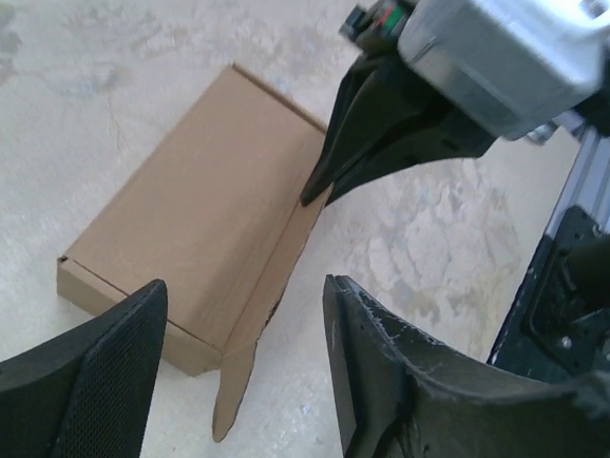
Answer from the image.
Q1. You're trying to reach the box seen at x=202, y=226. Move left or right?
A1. Left, judging by the image.

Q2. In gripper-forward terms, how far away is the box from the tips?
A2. About 7.8 cm.

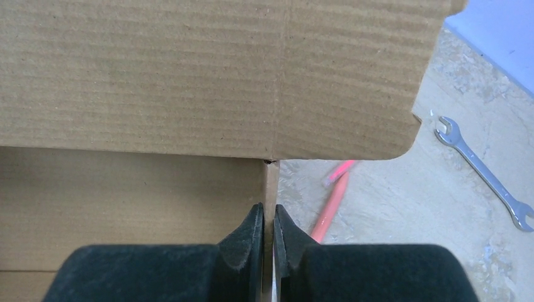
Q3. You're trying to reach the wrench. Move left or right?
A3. Right, judging by the image.

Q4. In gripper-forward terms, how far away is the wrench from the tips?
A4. About 15.9 cm.

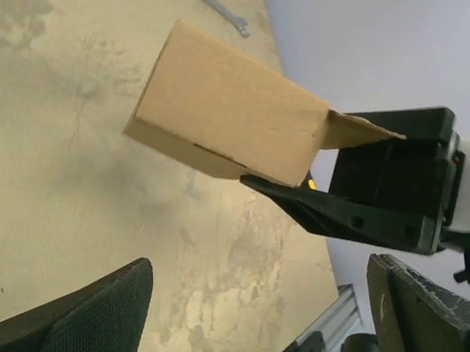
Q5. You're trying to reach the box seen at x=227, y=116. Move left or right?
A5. Left, judging by the image.

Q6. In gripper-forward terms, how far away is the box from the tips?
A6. About 8.7 cm.

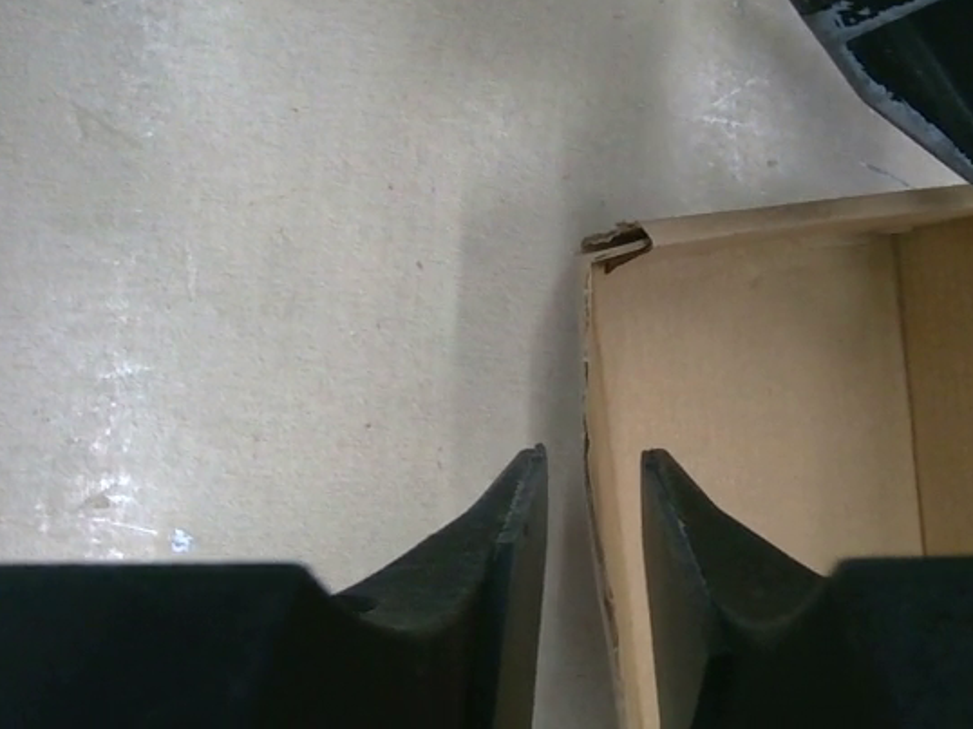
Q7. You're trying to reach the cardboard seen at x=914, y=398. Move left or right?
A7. Right, judging by the image.

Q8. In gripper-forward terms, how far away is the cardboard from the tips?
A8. About 4.9 cm.

